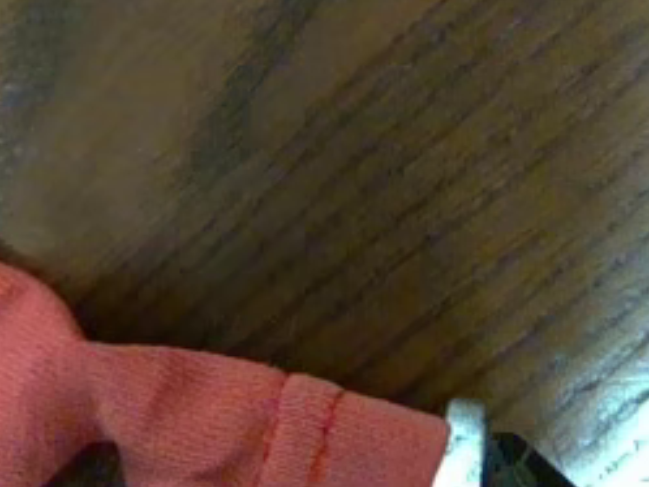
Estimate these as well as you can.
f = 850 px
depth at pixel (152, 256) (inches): 4.0
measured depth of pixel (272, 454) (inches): 3.7
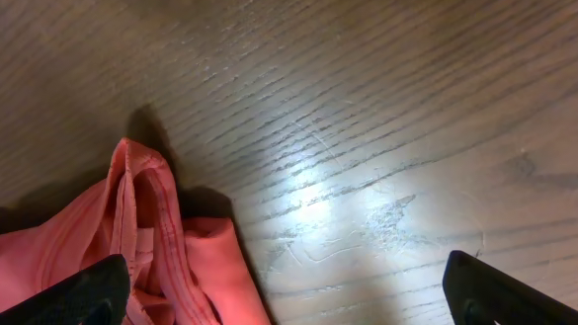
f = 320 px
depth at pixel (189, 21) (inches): 5.5
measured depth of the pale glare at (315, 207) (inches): 7.2
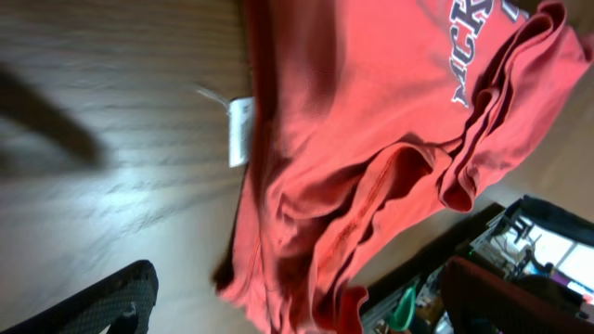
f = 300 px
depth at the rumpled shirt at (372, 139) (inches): 6.5
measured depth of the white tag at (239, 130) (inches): 5.1
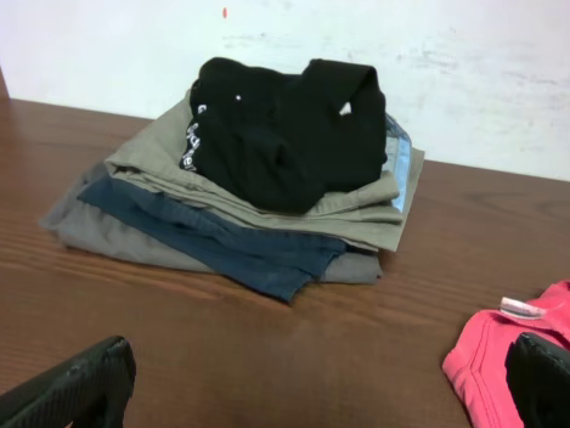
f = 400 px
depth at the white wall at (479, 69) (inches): 19.9
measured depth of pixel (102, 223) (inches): 14.2
